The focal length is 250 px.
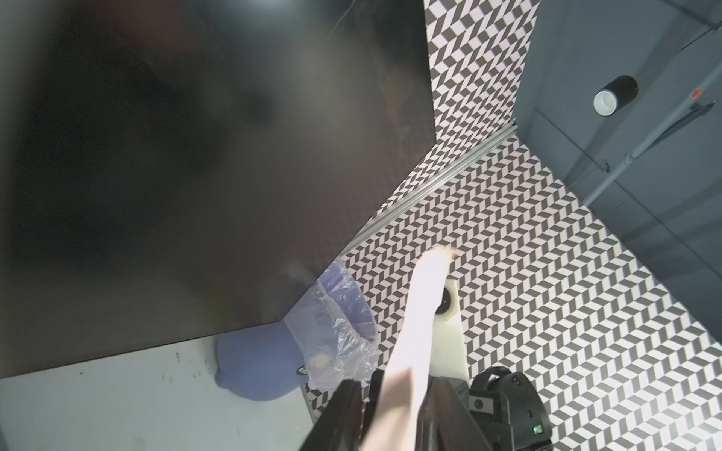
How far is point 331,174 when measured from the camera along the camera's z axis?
0.821ft

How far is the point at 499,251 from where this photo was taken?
0.746 m

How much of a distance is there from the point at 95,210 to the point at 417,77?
0.823ft

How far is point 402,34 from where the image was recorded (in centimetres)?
19.3

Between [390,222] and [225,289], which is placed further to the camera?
[390,222]

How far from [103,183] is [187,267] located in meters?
0.089

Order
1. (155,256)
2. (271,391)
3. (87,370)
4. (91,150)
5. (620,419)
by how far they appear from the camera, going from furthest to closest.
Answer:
1. (620,419)
2. (271,391)
3. (87,370)
4. (155,256)
5. (91,150)

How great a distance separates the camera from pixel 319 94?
0.180 m

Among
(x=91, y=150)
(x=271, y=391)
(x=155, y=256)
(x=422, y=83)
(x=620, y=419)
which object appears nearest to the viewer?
(x=91, y=150)

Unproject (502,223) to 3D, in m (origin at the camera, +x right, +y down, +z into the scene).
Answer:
(0.383, -0.034, 0.765)

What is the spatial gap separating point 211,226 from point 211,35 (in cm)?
11.8

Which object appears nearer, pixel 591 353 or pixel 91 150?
pixel 91 150

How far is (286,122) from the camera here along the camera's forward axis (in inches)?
6.95

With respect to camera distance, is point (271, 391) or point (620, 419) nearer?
point (271, 391)

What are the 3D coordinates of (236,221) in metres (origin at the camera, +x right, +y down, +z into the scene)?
(-0.111, -0.010, 0.203)

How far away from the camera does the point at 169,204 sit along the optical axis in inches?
6.10

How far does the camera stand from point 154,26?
0.335 ft

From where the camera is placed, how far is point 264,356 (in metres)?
0.461

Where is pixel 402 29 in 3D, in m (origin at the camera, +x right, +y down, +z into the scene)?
(0.021, -0.145, 0.190)

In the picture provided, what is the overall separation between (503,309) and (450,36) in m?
0.621

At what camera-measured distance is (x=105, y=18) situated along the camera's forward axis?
3.65 inches

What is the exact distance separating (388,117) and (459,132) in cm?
51.7

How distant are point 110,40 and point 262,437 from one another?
0.611 meters
